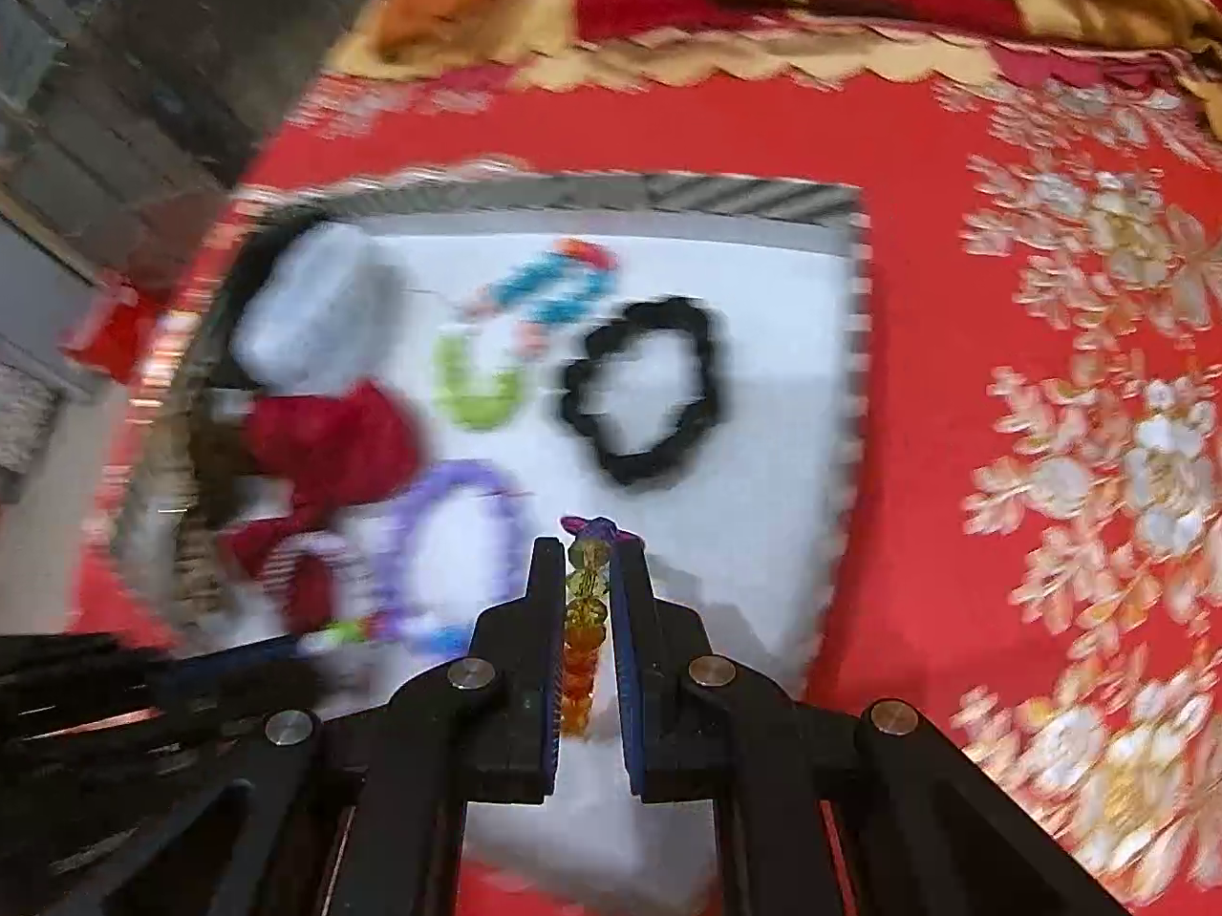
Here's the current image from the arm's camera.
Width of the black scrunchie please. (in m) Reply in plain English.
Just about 0.05 m.

